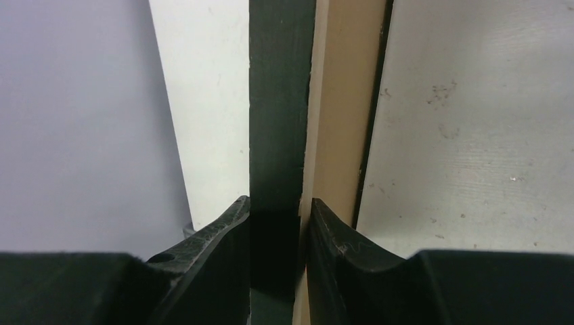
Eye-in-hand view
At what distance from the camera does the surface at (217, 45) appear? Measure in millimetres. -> Close to 555 millimeters.
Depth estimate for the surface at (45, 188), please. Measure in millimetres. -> Approximately 564 millimeters.
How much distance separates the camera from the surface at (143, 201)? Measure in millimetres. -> Maybe 726 millimeters.
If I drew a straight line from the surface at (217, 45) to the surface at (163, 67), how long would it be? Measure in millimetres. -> Estimated: 197 millimeters.
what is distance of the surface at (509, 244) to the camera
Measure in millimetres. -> Its depth is about 355 millimeters.
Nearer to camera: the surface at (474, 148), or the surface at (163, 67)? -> It's the surface at (474, 148).
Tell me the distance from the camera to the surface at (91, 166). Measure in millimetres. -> About 622 millimeters.
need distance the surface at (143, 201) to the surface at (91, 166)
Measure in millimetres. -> About 150 millimeters, straight-line.
